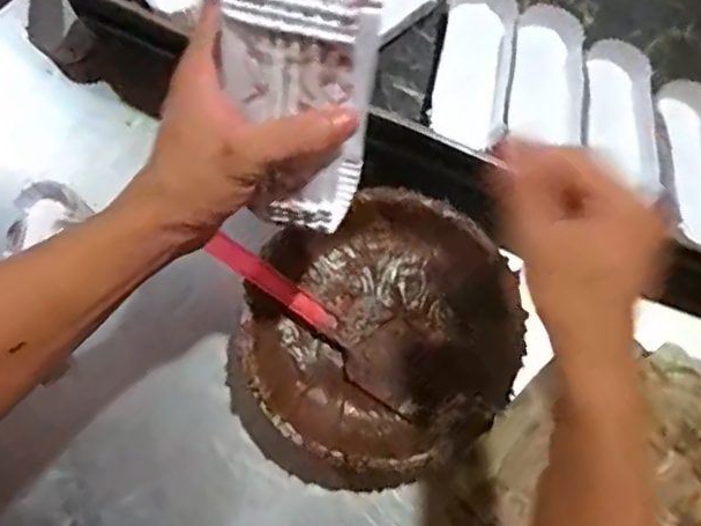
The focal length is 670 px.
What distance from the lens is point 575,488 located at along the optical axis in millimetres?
339

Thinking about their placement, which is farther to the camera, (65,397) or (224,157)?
(65,397)

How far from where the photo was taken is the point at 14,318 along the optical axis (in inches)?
12.85

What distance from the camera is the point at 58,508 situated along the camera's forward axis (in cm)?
52.3

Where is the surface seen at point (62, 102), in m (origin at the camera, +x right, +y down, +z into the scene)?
(-0.278, -0.155, 0.636)

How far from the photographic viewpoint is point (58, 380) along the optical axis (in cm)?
54.7

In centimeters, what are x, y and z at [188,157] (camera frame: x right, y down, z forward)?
(-8.1, -5.3, 33.1)

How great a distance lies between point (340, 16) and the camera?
0.297 meters

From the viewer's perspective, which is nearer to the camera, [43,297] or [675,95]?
[43,297]

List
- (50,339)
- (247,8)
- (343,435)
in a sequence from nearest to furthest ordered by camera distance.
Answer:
1. (247,8)
2. (50,339)
3. (343,435)

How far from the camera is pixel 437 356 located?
51.3cm

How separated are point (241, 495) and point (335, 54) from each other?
363 mm

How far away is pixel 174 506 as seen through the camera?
0.530 metres

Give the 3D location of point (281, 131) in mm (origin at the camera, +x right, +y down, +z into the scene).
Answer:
(-34, -65, 324)

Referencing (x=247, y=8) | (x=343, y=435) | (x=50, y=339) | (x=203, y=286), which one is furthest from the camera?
(x=203, y=286)

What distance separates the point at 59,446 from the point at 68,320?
9.62 inches

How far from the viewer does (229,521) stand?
0.528 metres

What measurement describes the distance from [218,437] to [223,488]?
38 millimetres

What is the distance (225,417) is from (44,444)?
0.141m

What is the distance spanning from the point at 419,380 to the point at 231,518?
0.587 feet

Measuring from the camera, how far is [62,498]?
0.525 meters

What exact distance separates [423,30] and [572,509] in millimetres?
383

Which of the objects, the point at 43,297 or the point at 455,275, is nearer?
the point at 43,297
